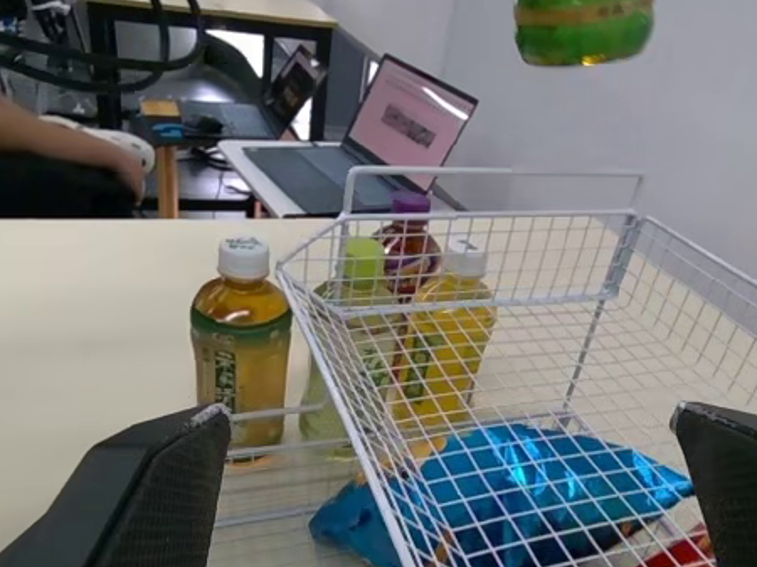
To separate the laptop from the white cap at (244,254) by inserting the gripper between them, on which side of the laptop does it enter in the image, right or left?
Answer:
left
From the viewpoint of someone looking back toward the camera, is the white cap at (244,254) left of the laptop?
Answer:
no
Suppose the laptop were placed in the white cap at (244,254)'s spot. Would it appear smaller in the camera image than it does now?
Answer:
no
